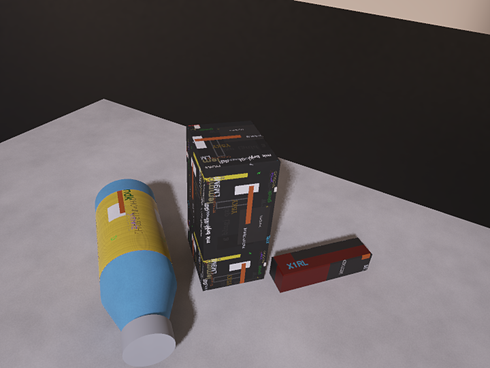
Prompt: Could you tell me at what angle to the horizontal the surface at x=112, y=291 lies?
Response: 52 degrees

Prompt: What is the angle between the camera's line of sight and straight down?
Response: 55 degrees

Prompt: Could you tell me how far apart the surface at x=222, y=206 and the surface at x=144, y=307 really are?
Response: 0.076 m

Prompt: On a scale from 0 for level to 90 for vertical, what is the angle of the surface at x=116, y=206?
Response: 17 degrees

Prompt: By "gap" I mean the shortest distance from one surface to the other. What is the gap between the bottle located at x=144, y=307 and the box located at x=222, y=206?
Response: 0.020 m

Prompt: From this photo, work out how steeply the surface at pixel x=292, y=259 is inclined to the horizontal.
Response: 0 degrees

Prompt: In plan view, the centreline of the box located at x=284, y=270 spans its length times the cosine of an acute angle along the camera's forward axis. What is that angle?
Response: 67 degrees

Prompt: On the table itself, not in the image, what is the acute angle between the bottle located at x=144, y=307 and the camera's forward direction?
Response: 22 degrees

